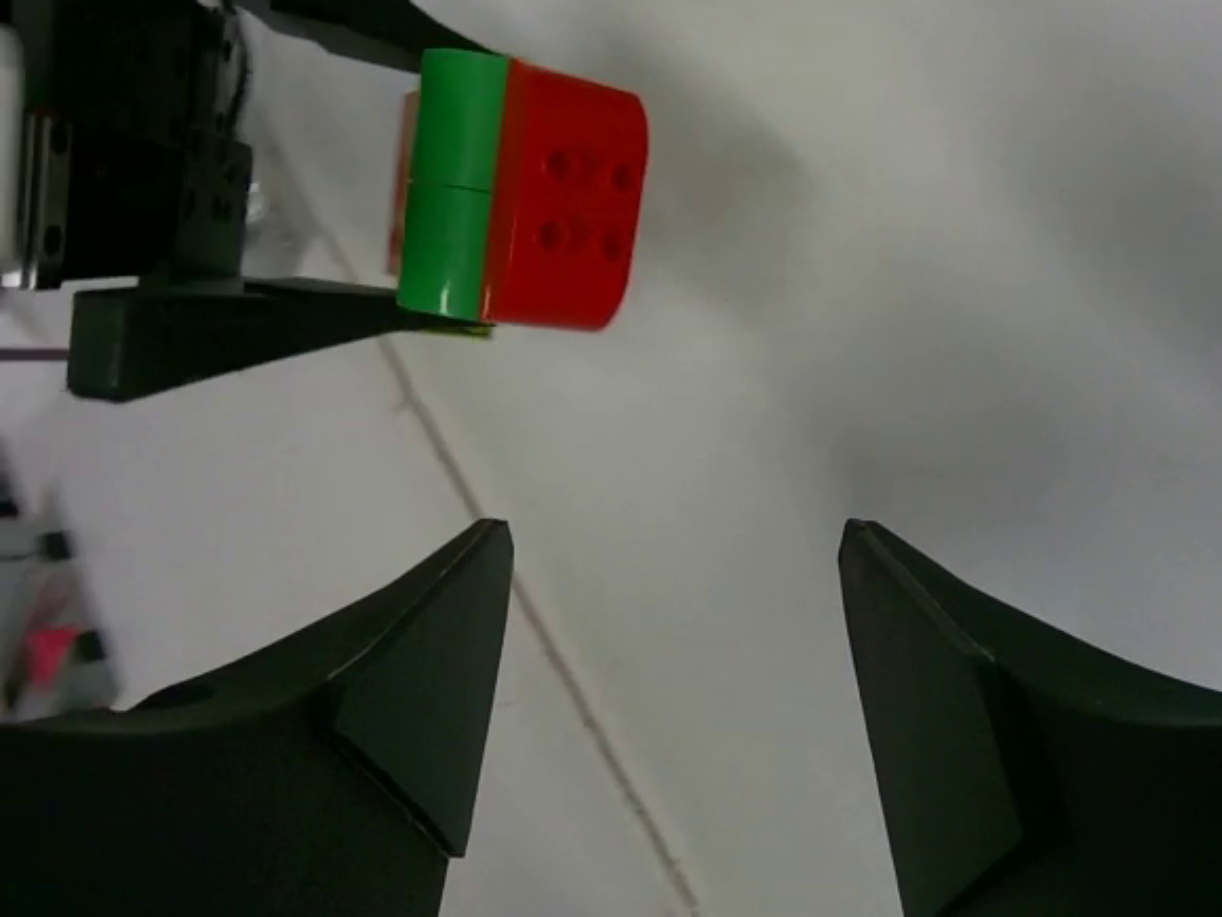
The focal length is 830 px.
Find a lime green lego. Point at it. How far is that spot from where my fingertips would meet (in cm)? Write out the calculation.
Where the fingertips would meet: pixel (673, 542), depth ≈ 14.9 cm
Lime green lego: pixel (460, 83), depth ≈ 19.9 cm
Ahead = object depth − fingertip depth = 19.9 − 14.9 = 5.0 cm
Right of the fingertips ≈ -5.2 cm
Down from the fingertips ≈ -10.3 cm
Straight-line distance = √(ahead² + right² + down²) = √(5.0² + (-5.2)² + (-10.3)²) = 12.6 cm
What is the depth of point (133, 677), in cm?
71.9
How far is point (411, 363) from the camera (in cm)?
44.3
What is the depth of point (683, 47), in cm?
32.3
